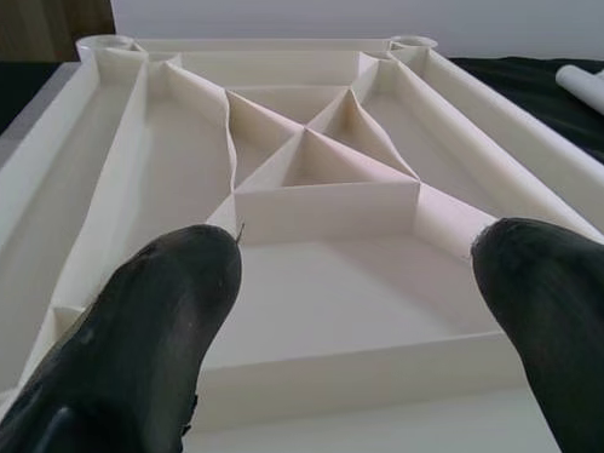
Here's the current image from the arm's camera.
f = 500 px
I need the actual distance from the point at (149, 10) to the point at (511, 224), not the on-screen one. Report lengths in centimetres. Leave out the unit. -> 57.4
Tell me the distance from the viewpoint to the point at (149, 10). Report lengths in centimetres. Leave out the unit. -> 56.4
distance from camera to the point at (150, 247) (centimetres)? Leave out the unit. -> 8.3
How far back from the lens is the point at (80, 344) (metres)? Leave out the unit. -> 0.061
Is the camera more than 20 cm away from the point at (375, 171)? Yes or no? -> Yes
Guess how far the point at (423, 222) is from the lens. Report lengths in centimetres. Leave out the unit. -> 26.2
